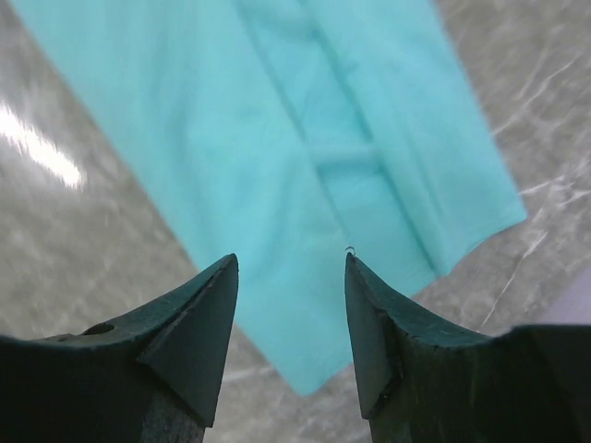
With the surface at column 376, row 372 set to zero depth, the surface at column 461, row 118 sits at 0.209 m.
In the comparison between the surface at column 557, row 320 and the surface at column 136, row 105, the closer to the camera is the surface at column 136, row 105.
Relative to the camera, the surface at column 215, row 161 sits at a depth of 0.259 m.
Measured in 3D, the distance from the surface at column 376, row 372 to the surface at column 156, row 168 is 0.217 m.
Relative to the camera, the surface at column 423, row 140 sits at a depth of 0.288 m.
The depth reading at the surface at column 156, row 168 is 0.251 m.
